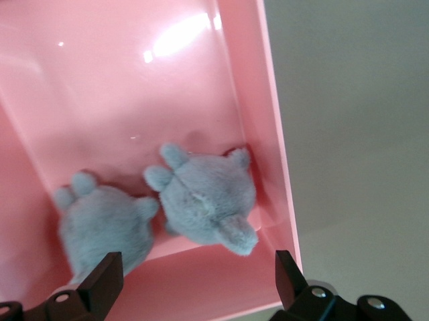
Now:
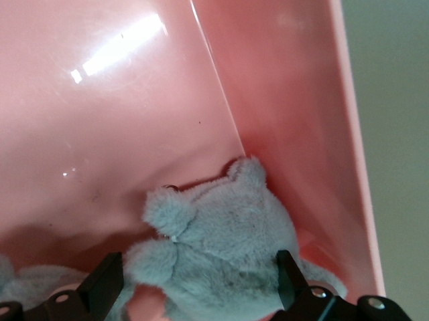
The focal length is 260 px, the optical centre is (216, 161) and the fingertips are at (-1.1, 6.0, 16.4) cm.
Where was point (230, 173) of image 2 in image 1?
[229, 155]
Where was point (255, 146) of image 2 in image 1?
[249, 142]
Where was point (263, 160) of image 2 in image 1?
[254, 155]
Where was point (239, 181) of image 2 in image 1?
[227, 158]
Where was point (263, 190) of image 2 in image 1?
[238, 168]
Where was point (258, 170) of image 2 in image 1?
[243, 156]
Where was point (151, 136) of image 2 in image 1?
[186, 119]
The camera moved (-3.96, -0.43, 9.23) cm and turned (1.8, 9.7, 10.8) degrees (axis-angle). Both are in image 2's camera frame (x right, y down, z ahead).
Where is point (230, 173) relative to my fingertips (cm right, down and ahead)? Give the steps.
In image 1: (229, 155)
Lens distortion: small
With the camera's turn undone = (229, 155) rotated by (-1.8, -9.7, -10.8) degrees = (184, 165)
Disparity in x = 184 − 230 = -46 px
Pixels from centre = 184 − 216 = -32 px
Depth = (focal length × move right − pixels from centre × move ahead) ÷ disparity = (260 × (-3.96) − (-32) × 9.23) ÷ (-46) = (-1029.6 − (-295.36)) ÷ (-46) = -734.24 ÷ (-46) = 16.0 cm
Right of the camera = (x − centre x) × depth ÷ focal length = (230 − 216) × 16.0 ÷ 260 = 0.9 cm
Down from the camera = (y − centre y) × depth ÷ focal length = (173 − 161) × 16.0 ÷ 260 = 0.7 cm
Offset = (right, down, depth) − fingertips = (0.9, 0.7, 16.0) − (-1.1, 6.0, 16.4) = (2.0, -5.3, -0.4) cm
If I closed now, would that point be between the fingertips? no
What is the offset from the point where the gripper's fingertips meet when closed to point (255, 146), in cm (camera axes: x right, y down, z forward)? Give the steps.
In image 1: (249, 142)
Lens distortion: small
With the camera's turn undone = (249, 142) rotated by (-1.8, -9.7, -10.8) degrees = (202, 149)
Disparity in x = 202 − 255 = -53 px
Pixels from centre = 202 − 216 = -14 px
Depth = (focal length × move right − pixels from centre × move ahead) ÷ disparity = (260 × (-3.96) − (-14) × 9.23) ÷ (-53) = (-1029.6 − (-129.22)) ÷ (-53) = -900.38 ÷ (-53) = 17.0 cm
Right of the camera = (x − centre x) × depth ÷ focal length = (255 − 216) × 17.0 ÷ 260 = 2.5 cm
Down from the camera = (y − centre y) × depth ÷ focal length = (146 − 161) × 17.0 ÷ 260 = -1.0 cm
Offset = (right, down, depth) − fingertips = (2.5, -1.0, 17.0) − (-1.1, 6.0, 16.4) = (3.6, -7.0, 0.6) cm
If I closed now, would that point be between the fingertips? no
